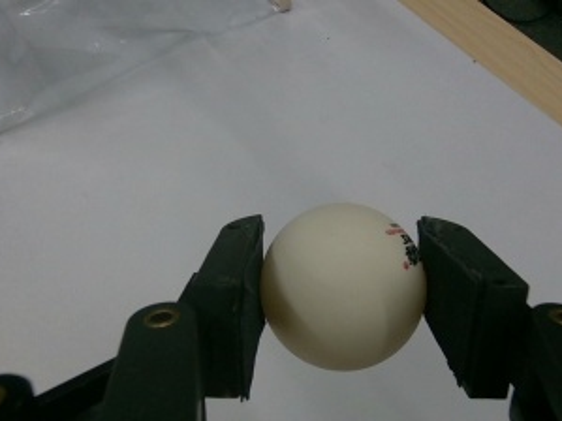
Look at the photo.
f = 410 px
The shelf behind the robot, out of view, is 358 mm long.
Please report the distance between the lens and the white ball seen at (x=343, y=284).
Answer:
Roughly 8.5 centimeters.
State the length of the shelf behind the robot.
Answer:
358 mm
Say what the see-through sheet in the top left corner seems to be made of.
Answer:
Clear plastic
To pick up the white ball seen at (x=343, y=284), how wide is it across?
Answer:
Roughly 3.8 centimeters.
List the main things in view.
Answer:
Ball, dark gripper jaws, white surface, clear plastic, light wooden strip
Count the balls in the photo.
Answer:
There is one ball.
